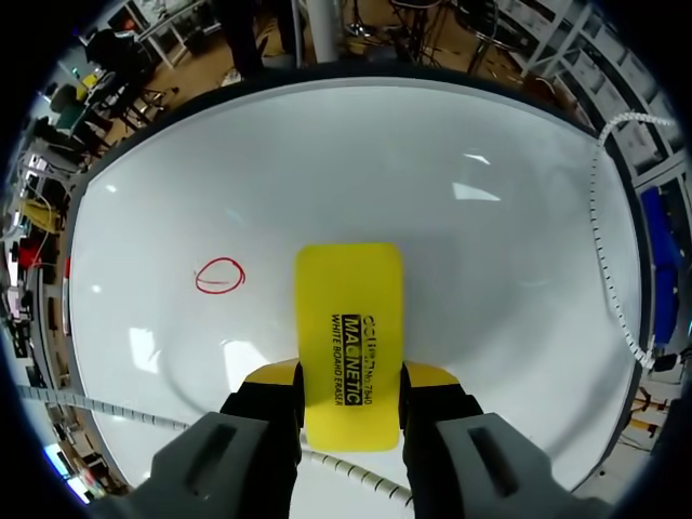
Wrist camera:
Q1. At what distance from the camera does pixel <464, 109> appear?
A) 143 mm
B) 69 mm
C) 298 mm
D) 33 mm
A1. A)

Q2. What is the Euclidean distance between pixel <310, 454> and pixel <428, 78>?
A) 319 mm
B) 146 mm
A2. A)

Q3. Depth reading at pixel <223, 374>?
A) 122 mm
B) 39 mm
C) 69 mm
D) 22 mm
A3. A)

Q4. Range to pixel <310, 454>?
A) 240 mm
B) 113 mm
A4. B)

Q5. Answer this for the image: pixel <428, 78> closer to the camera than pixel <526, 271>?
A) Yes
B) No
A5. B)

